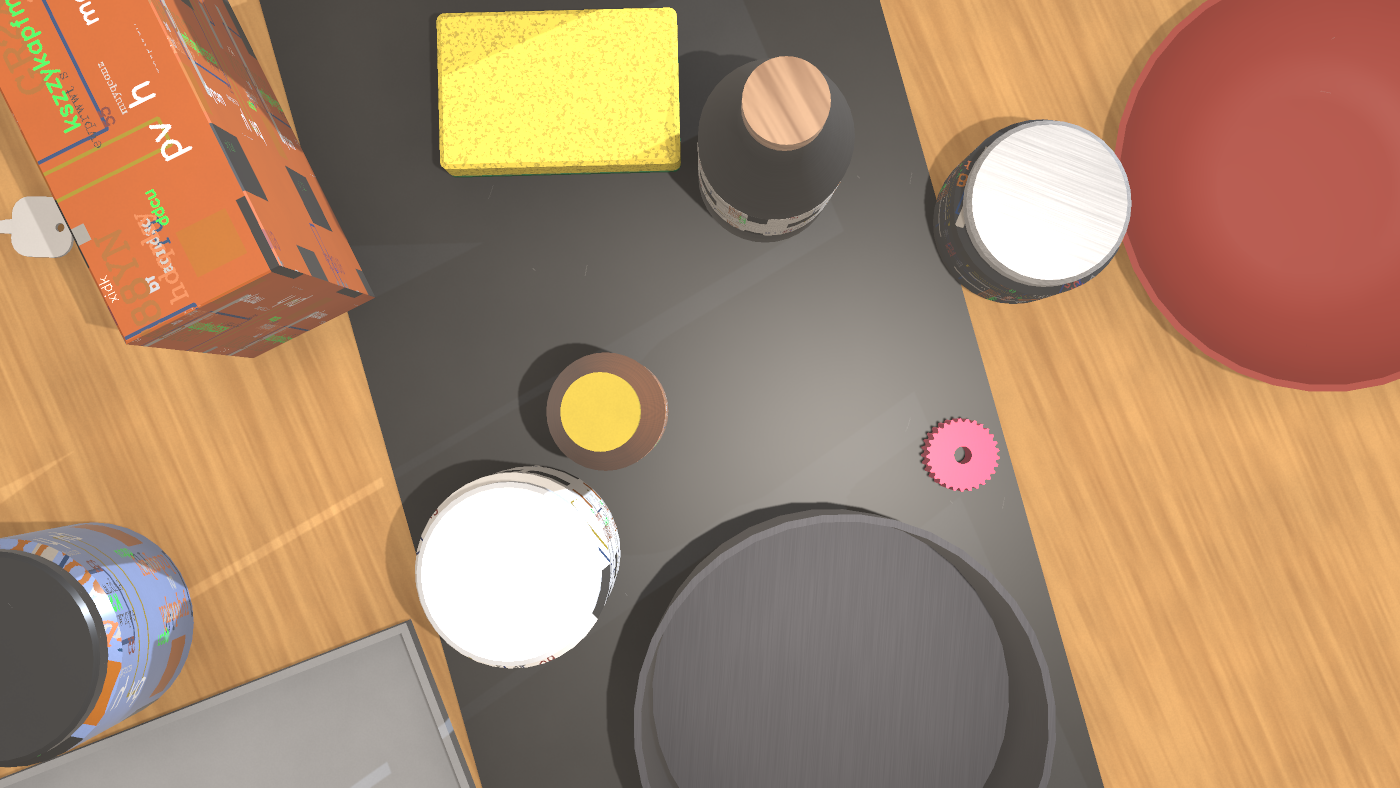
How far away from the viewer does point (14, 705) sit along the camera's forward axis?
801 millimetres

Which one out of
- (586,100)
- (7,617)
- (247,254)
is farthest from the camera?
(586,100)

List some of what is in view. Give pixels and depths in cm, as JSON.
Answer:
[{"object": "jar", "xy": [517, 566], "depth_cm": 81.2}]

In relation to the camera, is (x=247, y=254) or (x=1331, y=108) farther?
(x=1331, y=108)

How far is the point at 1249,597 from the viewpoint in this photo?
3.094 feet

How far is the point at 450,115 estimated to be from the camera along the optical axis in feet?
2.970

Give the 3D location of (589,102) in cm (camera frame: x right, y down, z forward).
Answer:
(-4.8, -12.5, 90.5)

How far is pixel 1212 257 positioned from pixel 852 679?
24.7cm

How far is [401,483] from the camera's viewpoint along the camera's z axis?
3.086 feet

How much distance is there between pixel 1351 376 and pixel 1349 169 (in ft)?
0.321

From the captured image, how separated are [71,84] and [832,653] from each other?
0.411 meters

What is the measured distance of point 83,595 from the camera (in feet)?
2.650

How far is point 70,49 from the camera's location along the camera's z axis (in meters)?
0.731

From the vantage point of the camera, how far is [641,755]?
2.772 ft

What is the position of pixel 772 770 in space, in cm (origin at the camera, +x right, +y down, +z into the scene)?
(3.2, 16.8, 93.6)

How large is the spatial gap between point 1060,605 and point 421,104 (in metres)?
0.364

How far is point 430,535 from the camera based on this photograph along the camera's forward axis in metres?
0.812

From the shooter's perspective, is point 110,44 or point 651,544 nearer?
point 110,44
